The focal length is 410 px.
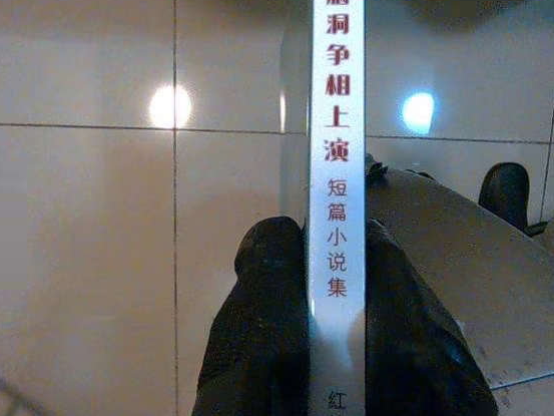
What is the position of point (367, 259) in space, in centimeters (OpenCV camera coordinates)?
(1.7, 1.0, 7.6)

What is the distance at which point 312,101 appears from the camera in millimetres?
72

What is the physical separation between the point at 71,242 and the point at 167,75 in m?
0.306

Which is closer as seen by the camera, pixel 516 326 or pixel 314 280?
pixel 314 280

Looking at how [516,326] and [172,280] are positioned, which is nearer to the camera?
[516,326]

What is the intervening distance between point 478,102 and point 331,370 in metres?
0.639

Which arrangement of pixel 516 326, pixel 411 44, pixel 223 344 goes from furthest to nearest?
pixel 411 44 > pixel 516 326 > pixel 223 344

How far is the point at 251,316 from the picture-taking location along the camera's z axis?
0.063 metres

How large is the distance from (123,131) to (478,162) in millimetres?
546

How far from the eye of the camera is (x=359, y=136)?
7.1 centimetres

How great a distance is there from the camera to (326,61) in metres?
0.072

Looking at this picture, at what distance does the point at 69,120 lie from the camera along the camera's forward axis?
63.1 centimetres

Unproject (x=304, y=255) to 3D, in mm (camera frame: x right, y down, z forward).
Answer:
(5, 9, 79)

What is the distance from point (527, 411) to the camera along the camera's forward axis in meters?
0.096

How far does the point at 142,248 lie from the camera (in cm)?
65.8

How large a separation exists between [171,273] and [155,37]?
0.361 m

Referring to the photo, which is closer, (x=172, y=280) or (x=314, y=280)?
(x=314, y=280)

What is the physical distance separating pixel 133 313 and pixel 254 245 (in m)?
0.659

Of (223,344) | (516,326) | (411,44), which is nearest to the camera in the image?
(223,344)

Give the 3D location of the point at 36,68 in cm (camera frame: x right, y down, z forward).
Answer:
(-36.1, -20.9, 61.8)

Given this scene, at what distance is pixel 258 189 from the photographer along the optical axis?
0.639m

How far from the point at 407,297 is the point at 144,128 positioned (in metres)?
0.620

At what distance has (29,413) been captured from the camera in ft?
2.285
